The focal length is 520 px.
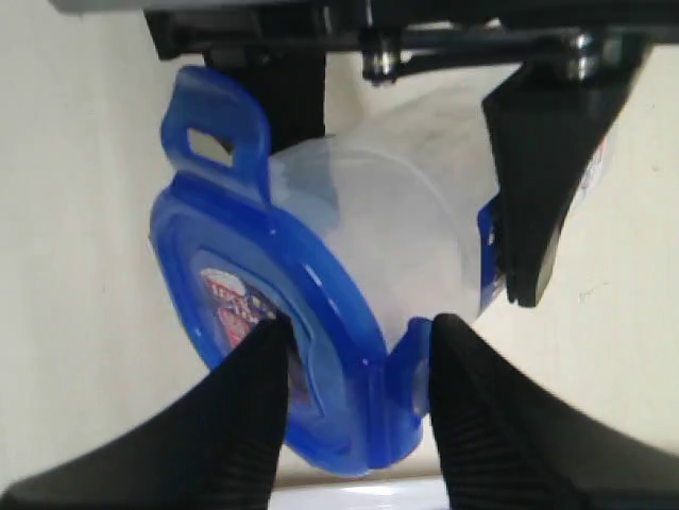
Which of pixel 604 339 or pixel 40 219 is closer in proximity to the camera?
pixel 40 219

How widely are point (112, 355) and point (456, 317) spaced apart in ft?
0.587

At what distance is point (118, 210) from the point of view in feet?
0.762

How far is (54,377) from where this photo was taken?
0.776 ft

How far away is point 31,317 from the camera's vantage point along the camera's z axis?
0.764ft

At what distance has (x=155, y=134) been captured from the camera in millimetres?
232

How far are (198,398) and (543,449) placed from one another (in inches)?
1.93

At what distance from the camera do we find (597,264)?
0.842 ft

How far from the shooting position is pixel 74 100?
22.8 centimetres

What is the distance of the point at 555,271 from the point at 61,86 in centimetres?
24.1

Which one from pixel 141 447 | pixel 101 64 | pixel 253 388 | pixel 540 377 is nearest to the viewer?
pixel 141 447

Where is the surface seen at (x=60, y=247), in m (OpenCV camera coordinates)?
(-0.122, -0.004, 0.231)

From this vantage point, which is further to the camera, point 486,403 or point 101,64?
point 101,64

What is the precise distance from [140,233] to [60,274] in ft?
0.127

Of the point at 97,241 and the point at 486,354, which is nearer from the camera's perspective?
the point at 486,354

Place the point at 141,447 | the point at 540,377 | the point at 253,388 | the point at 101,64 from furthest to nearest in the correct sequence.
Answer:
the point at 540,377 > the point at 101,64 > the point at 253,388 > the point at 141,447

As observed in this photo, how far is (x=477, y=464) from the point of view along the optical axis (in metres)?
0.084

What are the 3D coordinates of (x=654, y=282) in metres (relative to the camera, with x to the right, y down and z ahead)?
(0.154, 0.013, 0.260)

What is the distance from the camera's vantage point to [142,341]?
238 millimetres

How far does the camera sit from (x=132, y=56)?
22.9cm

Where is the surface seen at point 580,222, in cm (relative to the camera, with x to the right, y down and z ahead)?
(11.6, -1.6, 25.4)

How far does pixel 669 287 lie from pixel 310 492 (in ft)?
0.666

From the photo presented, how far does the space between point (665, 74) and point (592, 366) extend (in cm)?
14.6
